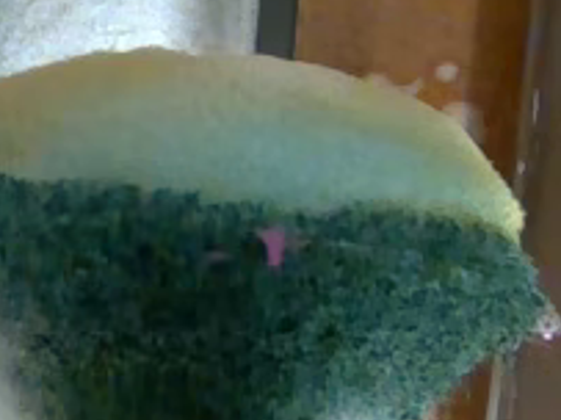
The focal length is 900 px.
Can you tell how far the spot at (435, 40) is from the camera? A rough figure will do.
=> 12 in
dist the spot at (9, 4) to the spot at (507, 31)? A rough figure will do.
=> 7 in
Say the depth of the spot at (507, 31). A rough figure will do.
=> 12 in
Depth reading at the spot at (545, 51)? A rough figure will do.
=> 12 in
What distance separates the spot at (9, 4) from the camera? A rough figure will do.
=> 11 in
